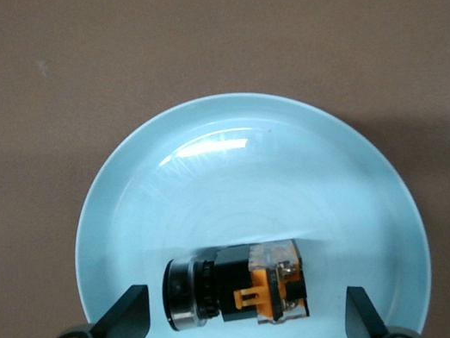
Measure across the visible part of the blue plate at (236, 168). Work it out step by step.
True size ≈ 17.9 cm
Edges: (77, 237), (425, 237)
Apparent size = 425 − 77 = 348 px
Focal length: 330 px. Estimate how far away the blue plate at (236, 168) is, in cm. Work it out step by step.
Depth = focal length × true size ÷ apparent size = 330 × 17.9 ÷ 348 = 17.0 cm
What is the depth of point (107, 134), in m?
0.190
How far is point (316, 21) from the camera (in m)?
0.170
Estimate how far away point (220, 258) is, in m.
0.166
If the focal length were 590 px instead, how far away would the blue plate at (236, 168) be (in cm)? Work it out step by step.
Depth = focal length × true size ÷ apparent size = 590 × 17.9 ÷ 348 = 30.3 cm
